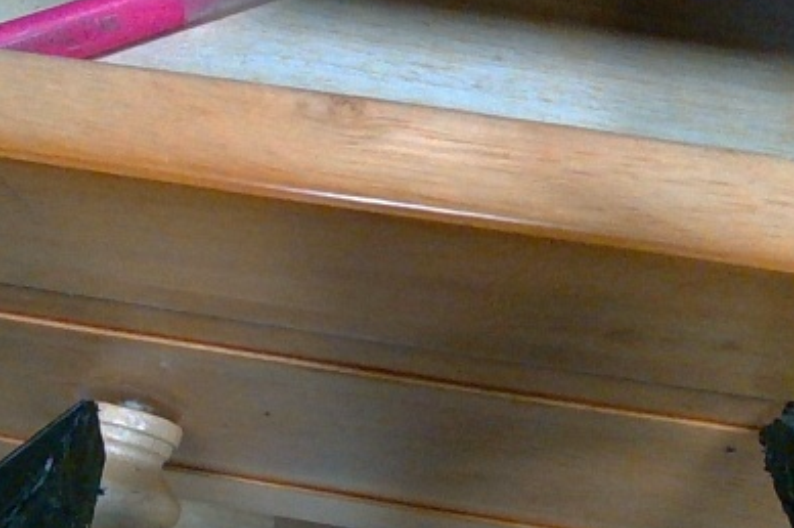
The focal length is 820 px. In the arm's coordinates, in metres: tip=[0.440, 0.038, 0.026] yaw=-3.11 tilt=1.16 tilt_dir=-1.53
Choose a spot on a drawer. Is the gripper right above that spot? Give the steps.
Drawer: pixel (471, 238)
Going straight down, the gripper lands at: (420, 422)
Gap right in the picture ≈ 0.003 m
Gap up in the picture ≈ 0.002 m
Picture right, in the arm's axes = (cos(yaw), sin(yaw)) = (cos(-3.11), sin(-3.11)) = (-1.000, -0.032)
Picture up, in the arm's axes = (-sin(yaw), cos(yaw)) = (0.032, -1.000)
Move = gap right × picture right + gap up × picture up = 0.003 × (-1.000, -0.032) + 0.002 × (0.032, -1.000) = (-0.003, -0.002) m
New position = tip + move = (0.440, 0.038) + (-0.003, -0.002) = (0.437, 0.036) m
Distance to move = √((-0.003)² + (-0.002)²) = 0.004 m
Lined up (within 0.02 m)? 0.004 < 0.02, so yes
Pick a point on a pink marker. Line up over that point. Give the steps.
Pink marker: pixel (95, 25)
Going straight down, the gripper lands at: (420, 422)
Gap right in the picture ≈ -0.077 m
Gap up in the picture ≈ 0.126 m
Picture right, in the arm's axes = (cos(yaw), sin(yaw)) = (cos(-3.11), sin(-3.11)) = (-1.000, -0.032)
Picture up, in the arm's axes = (-sin(yaw), cos(yaw)) = (0.032, -1.000)
Move = gap right × picture right + gap up × picture up = -0.077 × (-1.000, -0.032) + 0.126 × (0.032, -1.000) = (0.081, -0.124) m
New position = tip + move = (0.440, 0.038) + (0.081, -0.124) = (0.521, -0.086) m
Distance to move = √(0.081² + (-0.124)²) = 0.148 m
Lined up to begin with (within 0.02 m)? 0.148 ≥ 0.02, so no
